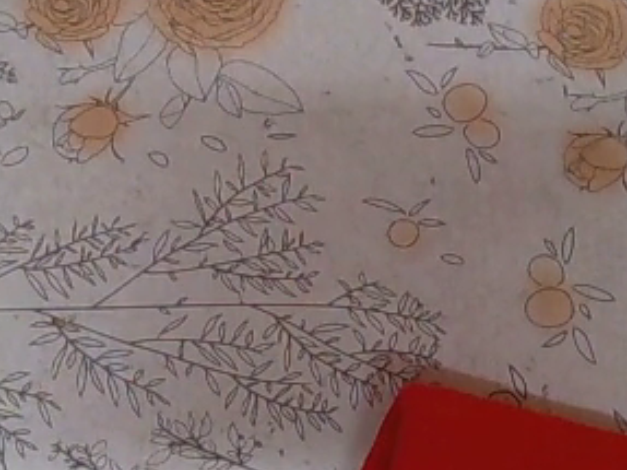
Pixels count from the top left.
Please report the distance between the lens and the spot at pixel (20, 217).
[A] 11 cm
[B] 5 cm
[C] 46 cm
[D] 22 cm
[D]
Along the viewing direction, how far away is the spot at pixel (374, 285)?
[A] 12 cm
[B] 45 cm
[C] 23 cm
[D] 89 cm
[C]
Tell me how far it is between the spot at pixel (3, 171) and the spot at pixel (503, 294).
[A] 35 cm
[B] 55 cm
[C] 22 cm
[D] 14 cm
[D]
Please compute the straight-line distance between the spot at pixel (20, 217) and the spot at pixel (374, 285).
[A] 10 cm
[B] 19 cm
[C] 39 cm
[A]
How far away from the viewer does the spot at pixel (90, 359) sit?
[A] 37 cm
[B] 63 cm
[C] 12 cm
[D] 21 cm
[D]
